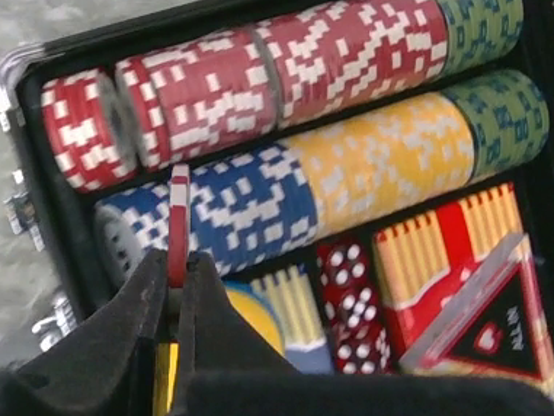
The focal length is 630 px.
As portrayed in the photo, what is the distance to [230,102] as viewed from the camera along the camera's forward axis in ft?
0.68

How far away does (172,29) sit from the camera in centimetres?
21.6

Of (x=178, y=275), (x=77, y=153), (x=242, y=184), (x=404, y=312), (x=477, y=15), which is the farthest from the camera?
(x=404, y=312)

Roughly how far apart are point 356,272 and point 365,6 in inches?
3.95

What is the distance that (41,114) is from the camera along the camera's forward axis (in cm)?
19.3

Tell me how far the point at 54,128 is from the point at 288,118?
0.265ft

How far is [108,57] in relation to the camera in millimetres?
211

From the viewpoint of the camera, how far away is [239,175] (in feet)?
0.71

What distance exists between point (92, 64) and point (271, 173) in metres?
0.07

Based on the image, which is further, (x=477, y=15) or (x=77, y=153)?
(x=477, y=15)

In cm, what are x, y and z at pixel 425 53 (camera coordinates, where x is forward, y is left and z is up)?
(23.5, -5.3, 5.6)

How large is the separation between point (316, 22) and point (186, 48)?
0.05m

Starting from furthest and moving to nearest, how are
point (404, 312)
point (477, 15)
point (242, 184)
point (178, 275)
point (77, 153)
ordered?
point (404, 312), point (477, 15), point (242, 184), point (77, 153), point (178, 275)

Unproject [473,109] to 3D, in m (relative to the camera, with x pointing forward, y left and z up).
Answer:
(0.246, -0.073, 0.037)

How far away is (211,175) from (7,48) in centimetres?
9.2

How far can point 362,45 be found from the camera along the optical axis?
8.82 inches

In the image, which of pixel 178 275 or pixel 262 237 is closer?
pixel 178 275

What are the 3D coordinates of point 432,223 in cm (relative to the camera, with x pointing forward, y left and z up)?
(26.3, -6.1, -0.6)

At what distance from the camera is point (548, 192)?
0.27m

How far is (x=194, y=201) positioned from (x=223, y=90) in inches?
1.49

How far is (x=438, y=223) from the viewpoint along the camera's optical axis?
264mm

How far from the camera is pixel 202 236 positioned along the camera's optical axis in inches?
8.22

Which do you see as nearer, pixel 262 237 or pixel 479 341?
pixel 262 237
